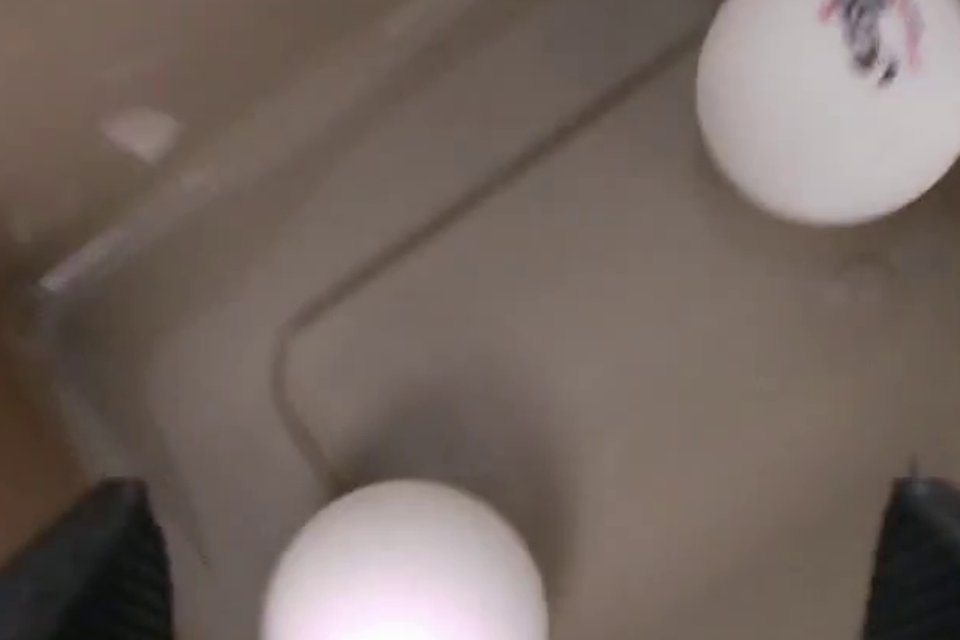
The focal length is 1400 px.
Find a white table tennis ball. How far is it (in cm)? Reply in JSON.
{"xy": [406, 606], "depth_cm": 17.5}
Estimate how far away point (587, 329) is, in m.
0.210
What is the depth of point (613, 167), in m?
0.215
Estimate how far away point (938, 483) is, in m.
0.114
